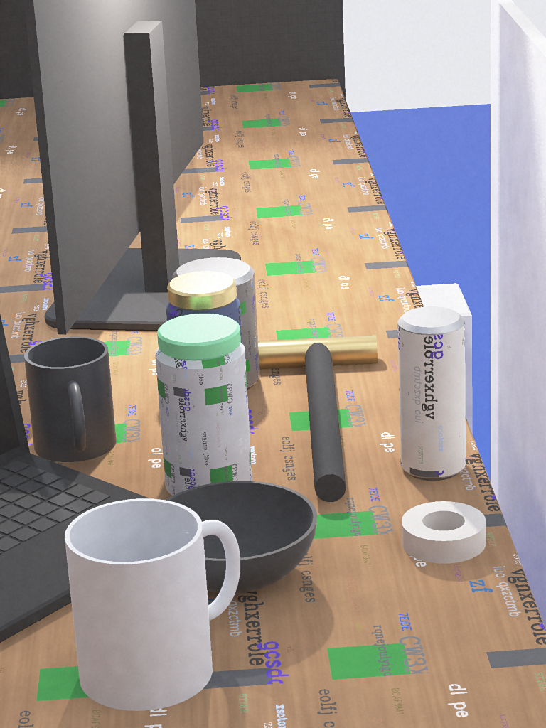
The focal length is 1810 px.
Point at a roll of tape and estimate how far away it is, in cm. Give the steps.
Position in the image: (443, 532)
Edge pixels: (402, 532), (485, 532)
Size in pixels = 485 - 402 = 83 px
True size: about 6.2 cm
Distance from the camera = focal length * true size / size in pixels = 1810 * 6.2 / 83 = 135.2 cm
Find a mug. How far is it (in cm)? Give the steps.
Position in the image: (144, 601)
Edge pixels: (147, 498), (168, 706)
Size in pixels = sqrt((168 - 147)^2 + (706 - 498)^2) = 209 px
True size: about 13.8 cm
Distance from the camera = focal length * true size / size in pixels = 1810 * 13.8 / 209 = 119.5 cm
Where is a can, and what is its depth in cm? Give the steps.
Position in the image: (432, 392)
Edge pixels: (431, 306), (432, 480)
Size in pixels = sqrt((432 - 431)^2 + (480 - 306)^2) = 174 px
True size: about 14.0 cm
Distance from the camera = focal length * true size / size in pixels = 1810 * 14.0 / 174 = 145.6 cm
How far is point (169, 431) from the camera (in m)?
1.423
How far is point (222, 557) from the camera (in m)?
1.355
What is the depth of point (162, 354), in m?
1.409
